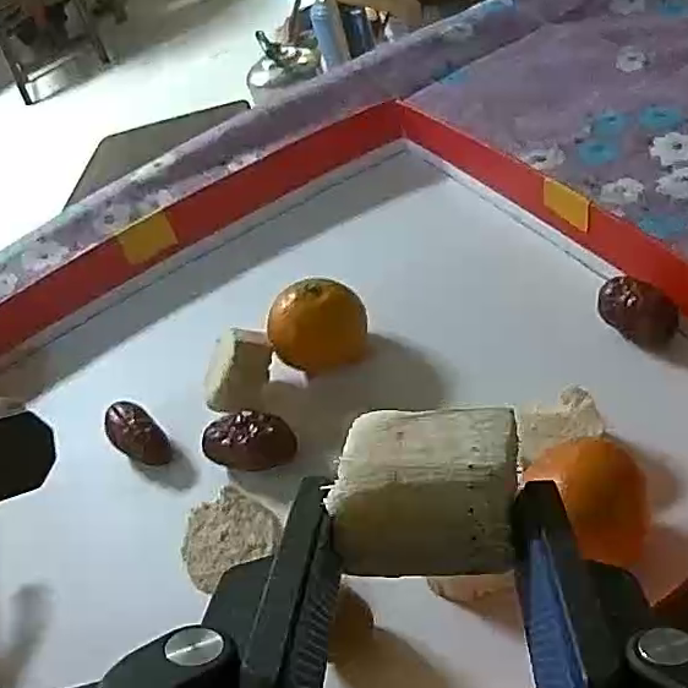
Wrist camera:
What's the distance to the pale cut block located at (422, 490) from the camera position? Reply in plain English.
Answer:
Its depth is about 10.8 cm.
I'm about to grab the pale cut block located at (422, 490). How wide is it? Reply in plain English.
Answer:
Roughly 2.7 cm.
